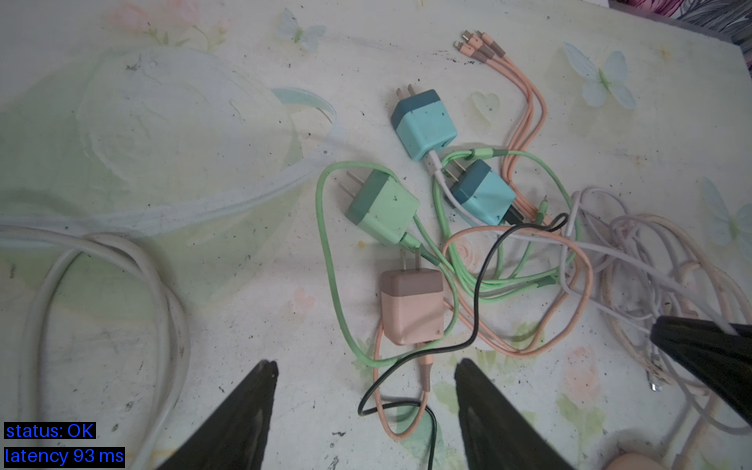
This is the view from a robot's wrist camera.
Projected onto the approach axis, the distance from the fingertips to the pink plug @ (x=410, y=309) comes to 7.6 centimetres.
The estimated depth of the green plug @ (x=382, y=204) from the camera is 19.6 centimetres.
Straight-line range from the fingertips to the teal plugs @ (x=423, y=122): 19.0 centimetres.
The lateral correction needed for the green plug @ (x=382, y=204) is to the right.
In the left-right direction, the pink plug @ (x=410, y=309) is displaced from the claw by 3.2 centimetres to the right.
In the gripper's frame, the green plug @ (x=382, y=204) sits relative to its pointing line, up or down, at 1.4 centimetres up.
